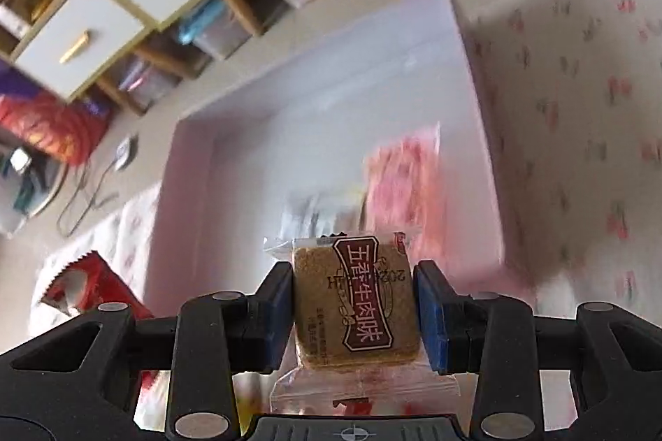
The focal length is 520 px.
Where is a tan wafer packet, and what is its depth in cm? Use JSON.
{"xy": [353, 284], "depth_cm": 12.5}
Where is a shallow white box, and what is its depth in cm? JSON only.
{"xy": [303, 127], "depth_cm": 39.8}
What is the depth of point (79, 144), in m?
1.43
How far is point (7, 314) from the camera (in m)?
1.41
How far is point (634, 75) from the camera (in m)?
0.26
